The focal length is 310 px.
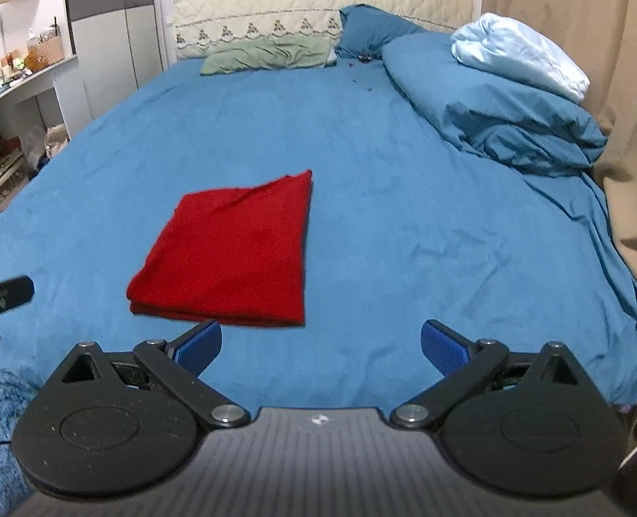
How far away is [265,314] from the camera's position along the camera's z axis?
362 mm

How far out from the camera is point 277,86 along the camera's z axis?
1140mm

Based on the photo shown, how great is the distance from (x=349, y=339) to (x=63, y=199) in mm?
736

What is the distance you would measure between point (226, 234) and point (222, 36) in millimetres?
1571

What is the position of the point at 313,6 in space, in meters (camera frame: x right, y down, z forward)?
(-0.028, -1.357, 1.282)

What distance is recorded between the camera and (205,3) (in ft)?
4.109

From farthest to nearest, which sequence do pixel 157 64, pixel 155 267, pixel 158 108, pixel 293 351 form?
pixel 157 64 > pixel 158 108 > pixel 155 267 > pixel 293 351

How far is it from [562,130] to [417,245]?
0.594 metres

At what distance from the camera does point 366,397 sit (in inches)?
11.66

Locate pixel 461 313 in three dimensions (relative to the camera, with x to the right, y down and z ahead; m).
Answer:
(0.184, 0.072, 0.370)

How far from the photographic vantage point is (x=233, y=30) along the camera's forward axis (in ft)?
4.465

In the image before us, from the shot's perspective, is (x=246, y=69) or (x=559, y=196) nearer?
(x=559, y=196)

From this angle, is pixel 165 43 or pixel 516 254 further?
pixel 165 43

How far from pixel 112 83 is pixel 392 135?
145.6cm

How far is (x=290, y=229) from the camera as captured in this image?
473 mm

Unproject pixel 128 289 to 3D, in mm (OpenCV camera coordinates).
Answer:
(-266, 44, 380)

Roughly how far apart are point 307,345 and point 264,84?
119.6 cm

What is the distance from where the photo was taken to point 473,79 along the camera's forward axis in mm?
639

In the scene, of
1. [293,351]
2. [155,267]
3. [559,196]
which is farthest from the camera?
[559,196]

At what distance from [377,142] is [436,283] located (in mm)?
456

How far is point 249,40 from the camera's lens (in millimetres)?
1401

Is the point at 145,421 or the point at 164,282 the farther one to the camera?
the point at 164,282

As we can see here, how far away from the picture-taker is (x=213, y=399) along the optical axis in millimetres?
63
